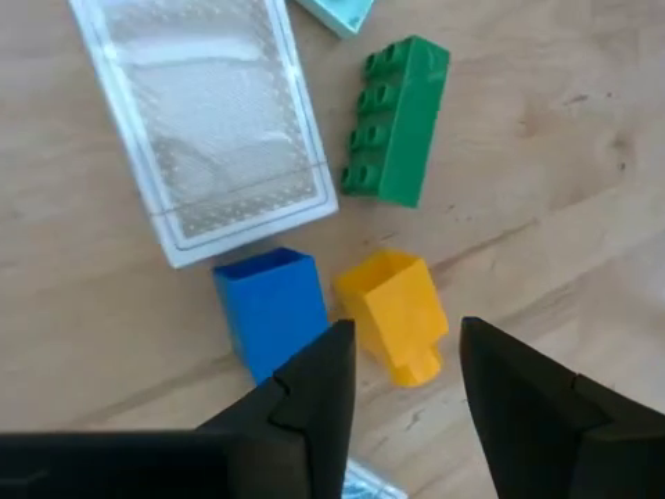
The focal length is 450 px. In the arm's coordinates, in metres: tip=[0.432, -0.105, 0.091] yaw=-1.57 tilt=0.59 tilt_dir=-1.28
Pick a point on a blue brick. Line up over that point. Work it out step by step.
Blue brick: at (272, 308)
Going straight down, the gripper lands at: (301, 281)
Error right in the image ≈ -0.011 m
Error up in the image ≈ -0.008 m
Image right, in the arm's axes = (cos(yaw), sin(yaw)) = (cos(-1.57), sin(-1.57)) = (0.001, -1.000)
Image up, in the arm's axes = (-sin(yaw), cos(yaw)) = (1.000, 0.001)
Move = error right × image right + error up × image up = -0.011 × (0.001, -1.000) + (-0.008) × (1.000, 0.001) = (-0.008, 0.011) m
Target = tip + move = (0.432, -0.105) + (-0.008, 0.011) = (0.424, -0.094) m
Length of the move = √((-0.008)² + 0.011²) = 0.014 m
Lined up to begin with (within 0.02 m)? 0.014 < 0.02, so yes
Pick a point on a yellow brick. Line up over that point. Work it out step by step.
Yellow brick: at (392, 312)
Going straight down, the gripper lands at: (301, 281)
Error right in the image ≈ 0.038 m
Error up in the image ≈ -0.018 m
Image right, in the arm's axes = (cos(yaw), sin(yaw)) = (cos(-1.57), sin(-1.57)) = (0.001, -1.000)
Image up, in the arm's axes = (-sin(yaw), cos(yaw)) = (1.000, 0.001)
Move = error right × image right + error up × image up = 0.038 × (0.001, -1.000) + (-0.018) × (1.000, 0.001) = (-0.018, -0.038) m
Target = tip + move = (0.432, -0.105) + (-0.018, -0.038) = (0.414, -0.143) m
Length of the move = √((-0.018)² + (-0.038)²) = 0.042 m
Lined up to begin with (within 0.02 m)? 0.042 ≥ 0.02, so no
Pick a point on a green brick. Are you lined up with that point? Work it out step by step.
Green brick: at (394, 121)
Going straight down, the gripper lands at: (301, 281)
Error right in the image ≈ 0.041 m
Error up in the image ≈ 0.057 m
Image right, in the arm's axes = (cos(yaw), sin(yaw)) = (cos(-1.57), sin(-1.57)) = (0.001, -1.000)
Image up, in the arm's axes = (-sin(yaw), cos(yaw)) = (1.000, 0.001)
Move = error right × image right + error up × image up = 0.041 × (0.001, -1.000) + 0.057 × (1.000, 0.001) = (0.057, -0.041) m
Target = tip + move = (0.432, -0.105) + (0.057, -0.041) = (0.489, -0.146) m
Length of the move = √(0.057² + (-0.041)²) = 0.070 m
Lined up (within 0.02 m)? 0.070 ≥ 0.02, so no
